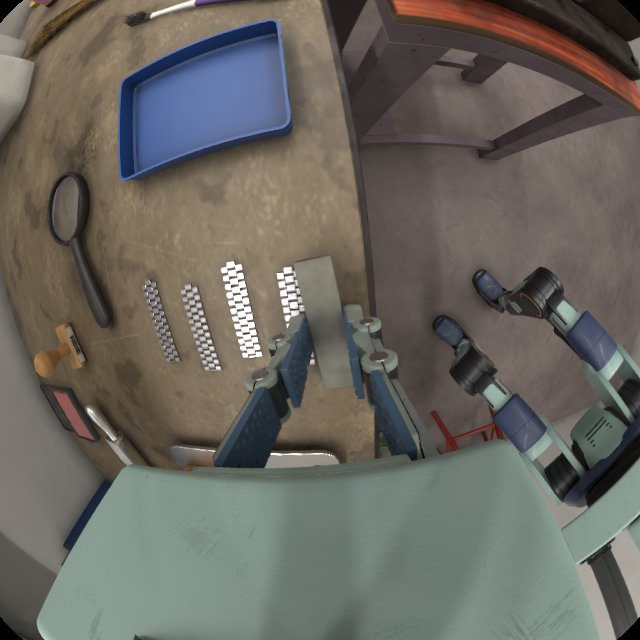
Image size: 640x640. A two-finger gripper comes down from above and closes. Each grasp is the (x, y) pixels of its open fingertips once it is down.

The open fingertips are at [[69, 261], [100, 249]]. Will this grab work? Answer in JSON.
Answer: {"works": true}

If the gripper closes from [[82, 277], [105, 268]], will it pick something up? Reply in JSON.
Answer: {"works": false, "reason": "off_balance"}

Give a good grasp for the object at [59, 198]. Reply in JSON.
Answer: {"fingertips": [[68, 253], [88, 244]]}

